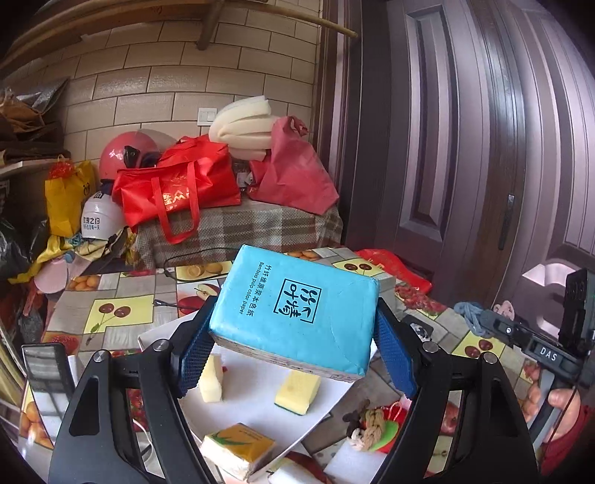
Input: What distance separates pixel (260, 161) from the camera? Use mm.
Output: 818 mm
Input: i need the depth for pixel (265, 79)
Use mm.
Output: 878 mm
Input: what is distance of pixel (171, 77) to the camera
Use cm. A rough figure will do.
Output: 68 cm
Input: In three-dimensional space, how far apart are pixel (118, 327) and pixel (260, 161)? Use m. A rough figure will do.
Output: 0.71 m
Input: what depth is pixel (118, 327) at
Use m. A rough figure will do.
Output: 0.31 m
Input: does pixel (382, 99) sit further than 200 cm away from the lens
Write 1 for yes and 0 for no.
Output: 0
